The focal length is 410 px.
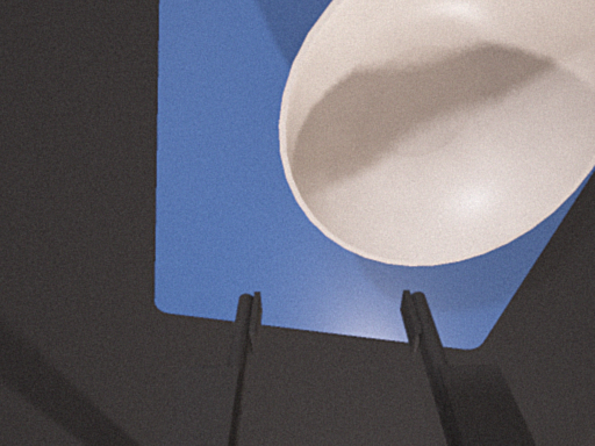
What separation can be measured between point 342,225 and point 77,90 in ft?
0.557

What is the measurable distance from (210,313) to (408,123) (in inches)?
8.15

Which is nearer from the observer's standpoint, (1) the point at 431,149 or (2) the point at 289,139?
(2) the point at 289,139

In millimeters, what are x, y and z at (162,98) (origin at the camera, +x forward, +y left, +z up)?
(233, 78, 72)

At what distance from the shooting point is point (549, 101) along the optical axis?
0.715 ft

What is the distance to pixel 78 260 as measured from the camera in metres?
0.295

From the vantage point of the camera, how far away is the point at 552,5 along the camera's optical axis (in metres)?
0.186

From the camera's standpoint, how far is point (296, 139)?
0.699 ft

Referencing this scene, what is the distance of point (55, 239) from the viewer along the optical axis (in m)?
0.285

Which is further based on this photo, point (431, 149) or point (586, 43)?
point (431, 149)

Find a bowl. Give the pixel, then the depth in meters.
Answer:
(439, 122), 0.241 meters

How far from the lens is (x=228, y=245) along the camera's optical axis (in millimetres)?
291

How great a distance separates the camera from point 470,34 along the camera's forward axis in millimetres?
214

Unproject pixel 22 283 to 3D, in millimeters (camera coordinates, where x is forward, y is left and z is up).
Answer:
(306, 207, -46)

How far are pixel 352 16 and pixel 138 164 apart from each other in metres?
0.154

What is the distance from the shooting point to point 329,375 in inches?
14.70

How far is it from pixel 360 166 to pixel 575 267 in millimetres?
197
